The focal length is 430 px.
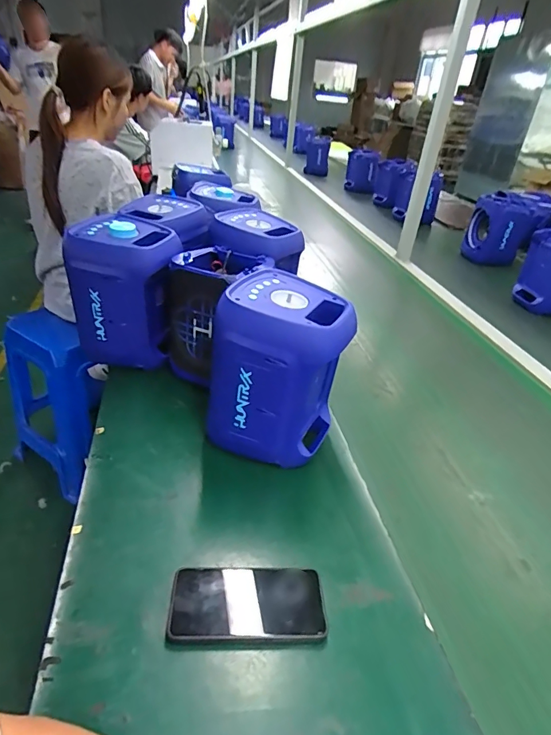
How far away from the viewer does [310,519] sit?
584 millimetres

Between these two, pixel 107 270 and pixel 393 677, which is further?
pixel 107 270

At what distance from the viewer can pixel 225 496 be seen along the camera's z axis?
23.93 inches

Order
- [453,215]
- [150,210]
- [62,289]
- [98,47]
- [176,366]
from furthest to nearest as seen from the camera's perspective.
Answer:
[453,215], [62,289], [98,47], [150,210], [176,366]

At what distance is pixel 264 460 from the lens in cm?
63.9

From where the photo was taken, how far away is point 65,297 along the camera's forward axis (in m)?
1.35

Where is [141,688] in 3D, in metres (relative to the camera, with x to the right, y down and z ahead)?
(-0.123, 0.295, 0.398)

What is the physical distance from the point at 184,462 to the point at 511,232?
156.3 centimetres

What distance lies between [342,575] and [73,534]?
0.33 meters

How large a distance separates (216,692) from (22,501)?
135.5cm

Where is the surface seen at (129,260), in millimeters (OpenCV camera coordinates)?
(-247, -180, 731)

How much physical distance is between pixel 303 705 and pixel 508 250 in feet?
5.63

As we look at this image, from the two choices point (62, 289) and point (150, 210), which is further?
point (62, 289)

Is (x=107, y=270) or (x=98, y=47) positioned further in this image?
(x=98, y=47)

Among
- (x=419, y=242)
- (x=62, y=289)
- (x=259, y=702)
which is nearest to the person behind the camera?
(x=259, y=702)

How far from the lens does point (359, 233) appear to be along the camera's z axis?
1.78 m

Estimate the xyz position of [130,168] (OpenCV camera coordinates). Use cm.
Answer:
(-38.9, -53.3, 116.0)

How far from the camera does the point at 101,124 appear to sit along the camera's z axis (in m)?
1.34

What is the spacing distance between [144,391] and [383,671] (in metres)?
0.56

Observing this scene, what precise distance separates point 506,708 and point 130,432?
593 millimetres

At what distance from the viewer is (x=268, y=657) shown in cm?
43.5

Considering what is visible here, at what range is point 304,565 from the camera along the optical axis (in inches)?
20.46

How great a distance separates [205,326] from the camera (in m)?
0.73
